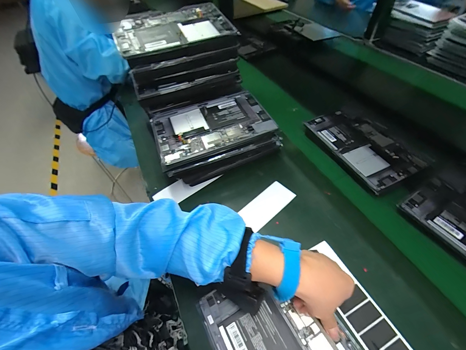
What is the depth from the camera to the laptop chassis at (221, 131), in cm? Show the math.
Edge pixels: (160, 162), (274, 120)
True span across the view ~ 28.1 cm
Span in the image = sqrt((274 - 160)**2 + (162 - 120)**2) = 121 px
Focal length ~ 210 px
Distance = focal length * true span / span in the image = 210 * 28.1 / 121 = 48.8 cm
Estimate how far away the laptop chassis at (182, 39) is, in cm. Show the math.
Edge pixels: (116, 44), (229, 20)
True span across the view ~ 26.6 cm
Span in the image = sqrt((229 - 116)**2 + (44 - 20)**2) = 116 px
Distance = focal length * true span / span in the image = 210 * 26.6 / 116 = 48.2 cm
